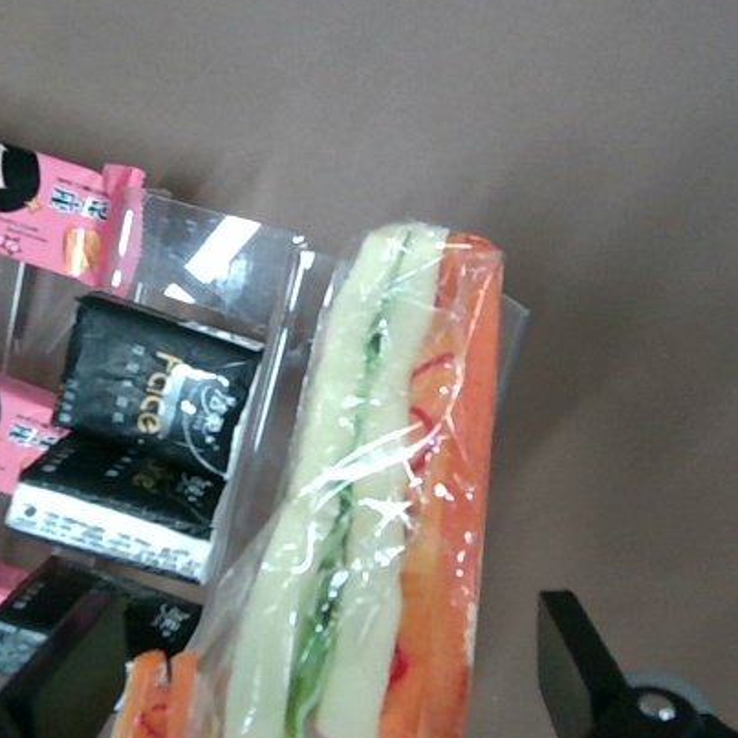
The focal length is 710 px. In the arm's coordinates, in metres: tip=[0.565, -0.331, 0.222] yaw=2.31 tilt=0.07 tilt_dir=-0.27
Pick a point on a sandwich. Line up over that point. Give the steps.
Sandwich: at (383, 486)
Going straight down, the gripper lands at: (337, 598)
Error right in the picture ≈ 0.010 m
Error up in the picture ≈ 0.021 m
Picture right, in the arm's axes = (cos(yaw), sin(yaw)) = (cos(2.31), sin(2.31)) = (-0.674, 0.739)
Picture up, in the arm's axes = (-sin(yaw), cos(yaw)) = (-0.739, -0.674)
Move = error right * picture right + error up * picture up = 0.010 * (-0.674, 0.739) + 0.021 * (-0.739, -0.674) = (-0.022, -0.007) m
Target = tip + move = (0.565, -0.331) + (-0.022, -0.007) = (0.543, -0.338) m
Distance to move = sqrt((-0.022)^2 + (-0.007)^2) = 0.023 m
Lined up already (within 0.02 m)? 0.023 >= 0.02, so no
